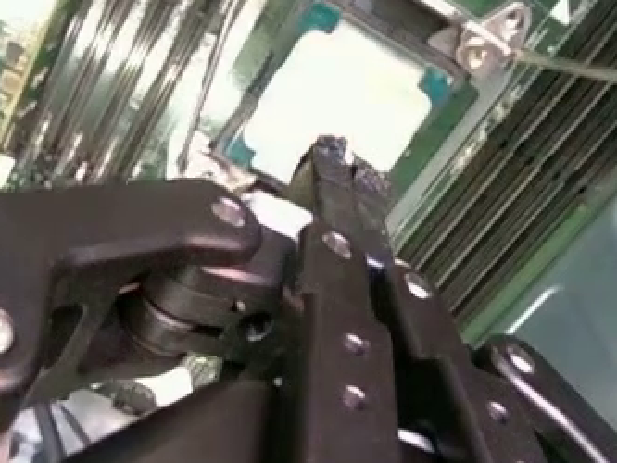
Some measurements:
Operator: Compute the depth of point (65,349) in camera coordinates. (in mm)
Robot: 96 mm
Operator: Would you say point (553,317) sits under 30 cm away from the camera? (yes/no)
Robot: yes
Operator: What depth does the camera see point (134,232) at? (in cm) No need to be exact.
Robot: 10 cm
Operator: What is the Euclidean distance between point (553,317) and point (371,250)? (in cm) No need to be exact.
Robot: 13 cm
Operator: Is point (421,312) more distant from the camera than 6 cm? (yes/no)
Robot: yes
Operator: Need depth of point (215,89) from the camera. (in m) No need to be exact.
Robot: 0.21 m
